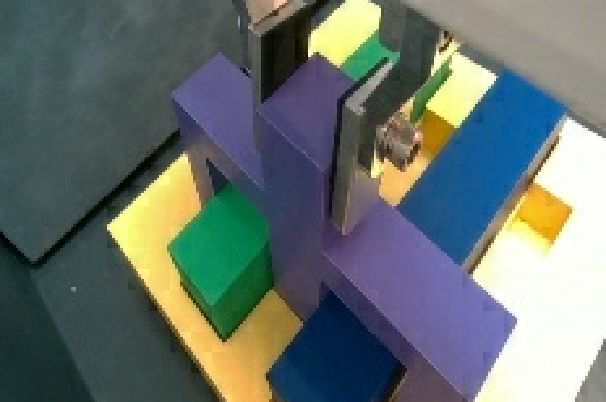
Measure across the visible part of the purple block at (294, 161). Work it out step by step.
True size: about 9.2 cm
Edges: (276, 289), (309, 62)
Size in pixels = sqrt((309 - 276)^2 + (289 - 62)^2) = 229 px
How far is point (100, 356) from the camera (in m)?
0.27
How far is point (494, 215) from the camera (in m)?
0.19
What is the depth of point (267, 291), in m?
0.22
